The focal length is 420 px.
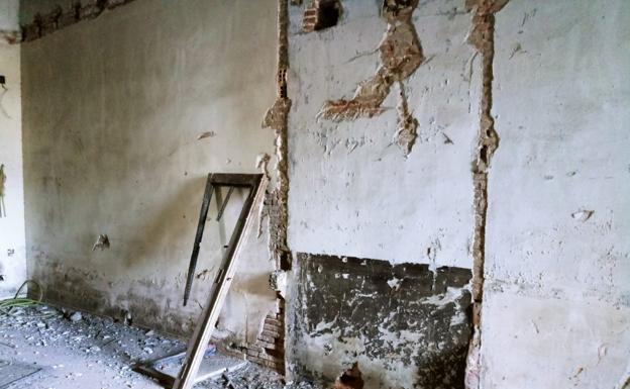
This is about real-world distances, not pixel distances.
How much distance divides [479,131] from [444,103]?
222 millimetres

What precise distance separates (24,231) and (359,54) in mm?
4033

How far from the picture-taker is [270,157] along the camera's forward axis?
2678 mm

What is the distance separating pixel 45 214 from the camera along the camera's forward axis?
4176 mm

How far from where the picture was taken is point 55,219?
161 inches

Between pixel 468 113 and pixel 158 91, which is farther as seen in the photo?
pixel 158 91

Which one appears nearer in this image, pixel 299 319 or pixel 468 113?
pixel 468 113

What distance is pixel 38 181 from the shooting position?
4.22 meters

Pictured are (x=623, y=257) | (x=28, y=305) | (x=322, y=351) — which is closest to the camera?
(x=623, y=257)

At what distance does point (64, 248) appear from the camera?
158 inches

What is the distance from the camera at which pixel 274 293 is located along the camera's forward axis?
8.87 ft

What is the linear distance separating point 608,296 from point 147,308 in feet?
10.0

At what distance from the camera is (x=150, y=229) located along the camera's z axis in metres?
3.34

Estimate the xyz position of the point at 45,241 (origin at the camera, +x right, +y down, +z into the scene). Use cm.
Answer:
(-268, 47, 420)

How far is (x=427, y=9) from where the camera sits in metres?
2.12

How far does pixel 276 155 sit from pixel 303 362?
1285 millimetres

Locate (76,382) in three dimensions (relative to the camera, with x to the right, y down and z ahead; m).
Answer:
(-1.44, 1.13, 2.54)

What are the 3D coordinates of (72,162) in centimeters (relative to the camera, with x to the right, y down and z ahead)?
(-223, -30, 388)

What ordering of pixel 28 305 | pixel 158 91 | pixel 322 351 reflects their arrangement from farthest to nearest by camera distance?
pixel 28 305 > pixel 158 91 > pixel 322 351

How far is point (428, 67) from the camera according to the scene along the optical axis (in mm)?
2125

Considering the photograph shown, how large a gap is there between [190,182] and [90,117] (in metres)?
1.35

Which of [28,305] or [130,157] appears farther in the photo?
[28,305]

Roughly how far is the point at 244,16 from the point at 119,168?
5.51 ft
